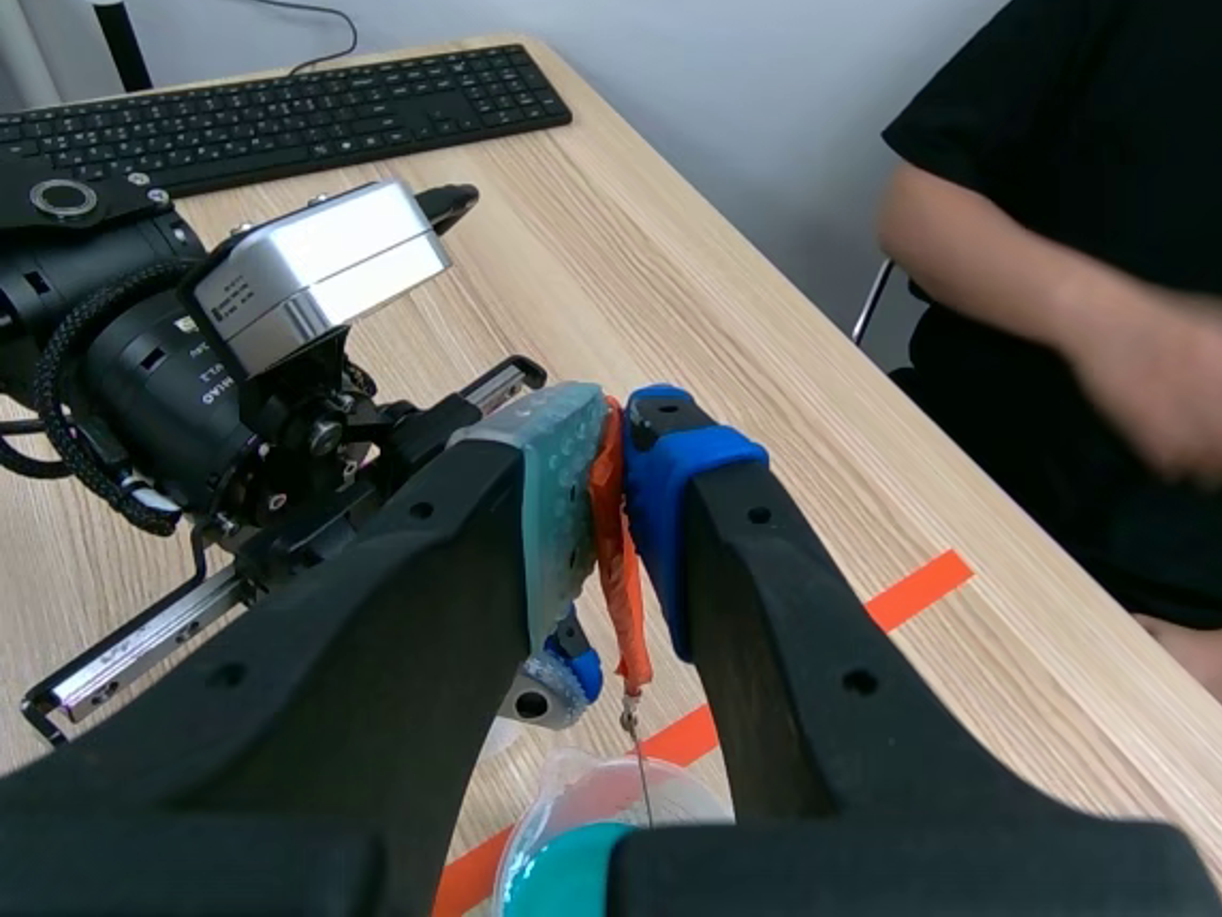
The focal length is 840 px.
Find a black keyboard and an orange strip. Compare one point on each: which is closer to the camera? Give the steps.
Black keyboard: at (229, 135), depth ≈ 63.8 cm
Orange strip: at (466, 879), depth ≈ 35.4 cm
Depths: 35.4 < 63.8
Closer to the camera: orange strip
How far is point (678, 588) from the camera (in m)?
0.11
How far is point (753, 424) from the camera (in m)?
0.55
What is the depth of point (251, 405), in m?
0.23
